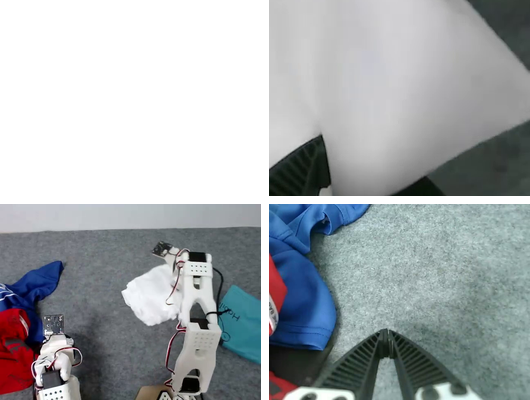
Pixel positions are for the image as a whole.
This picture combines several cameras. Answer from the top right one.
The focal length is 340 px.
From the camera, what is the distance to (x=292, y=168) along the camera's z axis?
0.108 metres

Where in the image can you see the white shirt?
[347, 57]

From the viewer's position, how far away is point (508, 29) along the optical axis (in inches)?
6.48

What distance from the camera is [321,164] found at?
11.8 centimetres

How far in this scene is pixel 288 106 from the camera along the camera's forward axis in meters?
0.150

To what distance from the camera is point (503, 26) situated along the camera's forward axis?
16.4 cm

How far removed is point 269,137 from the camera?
15.2 centimetres

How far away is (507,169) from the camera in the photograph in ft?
0.636

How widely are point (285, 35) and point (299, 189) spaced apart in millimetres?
72

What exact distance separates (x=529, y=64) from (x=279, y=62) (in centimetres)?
12.0

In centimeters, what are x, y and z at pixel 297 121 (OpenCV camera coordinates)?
(-4.6, 1.1, 15.1)

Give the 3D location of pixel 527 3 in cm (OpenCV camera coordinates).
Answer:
(5.8, -4.3, 16.2)

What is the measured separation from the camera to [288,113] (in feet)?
0.494
